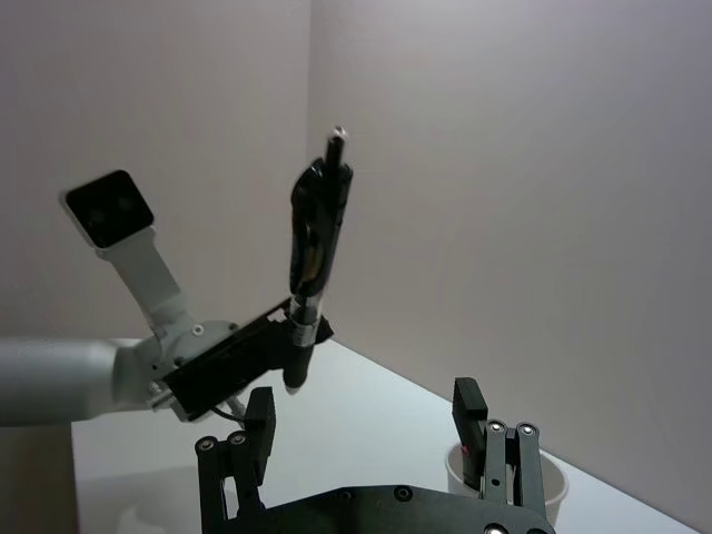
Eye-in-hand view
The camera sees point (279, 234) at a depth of 35.0 inches.
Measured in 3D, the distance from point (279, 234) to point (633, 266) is 24.5 inches.
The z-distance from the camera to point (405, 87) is 26.9 inches.
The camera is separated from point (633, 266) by 18.1 inches.
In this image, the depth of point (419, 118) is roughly 26.4 inches.
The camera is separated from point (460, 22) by 23.0 inches.
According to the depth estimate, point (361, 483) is 19.4 inches from the camera.
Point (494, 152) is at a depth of 22.8 inches.
